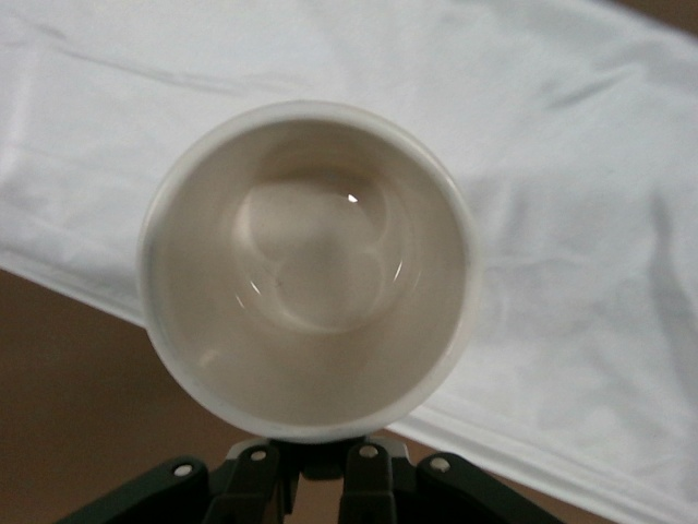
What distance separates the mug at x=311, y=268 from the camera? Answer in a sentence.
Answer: That's 191 millimeters.
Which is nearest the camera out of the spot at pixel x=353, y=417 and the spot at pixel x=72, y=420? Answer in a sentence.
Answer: That's the spot at pixel x=353, y=417.
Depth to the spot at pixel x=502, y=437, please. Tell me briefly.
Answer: Maybe 352 millimeters.
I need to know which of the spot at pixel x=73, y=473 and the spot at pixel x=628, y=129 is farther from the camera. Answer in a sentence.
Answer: The spot at pixel x=73, y=473 is farther.
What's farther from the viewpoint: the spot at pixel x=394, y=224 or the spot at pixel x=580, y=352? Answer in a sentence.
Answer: It would be the spot at pixel x=580, y=352.
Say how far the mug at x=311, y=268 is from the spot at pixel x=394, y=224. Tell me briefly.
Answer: Around 42 millimeters.
